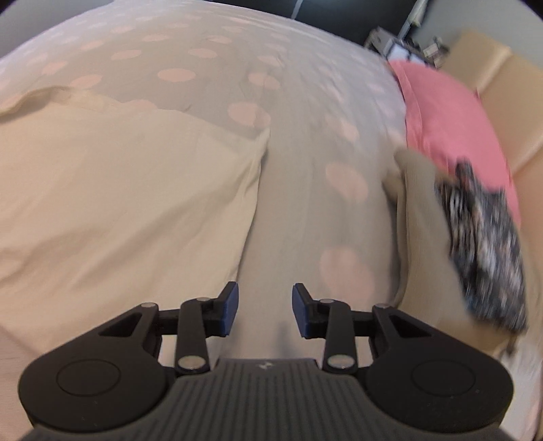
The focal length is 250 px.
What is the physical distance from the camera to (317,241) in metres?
0.28

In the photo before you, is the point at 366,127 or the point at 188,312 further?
the point at 366,127

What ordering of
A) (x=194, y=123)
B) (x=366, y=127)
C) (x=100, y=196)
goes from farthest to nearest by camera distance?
(x=366, y=127)
(x=194, y=123)
(x=100, y=196)

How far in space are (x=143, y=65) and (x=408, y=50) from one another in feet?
4.85

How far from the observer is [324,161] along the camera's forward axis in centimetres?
35.5

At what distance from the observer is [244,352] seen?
0.641 ft

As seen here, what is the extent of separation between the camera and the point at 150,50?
43.2cm

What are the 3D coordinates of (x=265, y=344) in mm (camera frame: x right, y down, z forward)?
(-1, 98, 204)

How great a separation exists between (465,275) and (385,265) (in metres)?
0.10

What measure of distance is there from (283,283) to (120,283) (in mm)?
151

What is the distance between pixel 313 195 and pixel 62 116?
399 millimetres

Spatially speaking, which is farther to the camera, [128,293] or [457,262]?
[457,262]

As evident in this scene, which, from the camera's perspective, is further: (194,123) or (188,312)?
(194,123)

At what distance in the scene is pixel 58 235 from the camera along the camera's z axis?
0.614 feet

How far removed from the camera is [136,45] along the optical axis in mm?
438

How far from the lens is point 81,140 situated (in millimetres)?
255

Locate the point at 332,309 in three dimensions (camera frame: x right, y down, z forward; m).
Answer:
(0.025, 0.029, 0.090)

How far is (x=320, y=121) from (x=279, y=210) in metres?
0.23

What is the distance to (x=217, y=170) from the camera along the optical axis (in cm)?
29.0

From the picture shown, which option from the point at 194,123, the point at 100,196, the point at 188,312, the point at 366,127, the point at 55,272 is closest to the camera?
the point at 188,312

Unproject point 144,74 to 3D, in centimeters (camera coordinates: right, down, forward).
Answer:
(-22.9, -29.2, 36.9)

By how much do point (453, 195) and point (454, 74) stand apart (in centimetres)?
127.8

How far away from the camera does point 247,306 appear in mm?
217
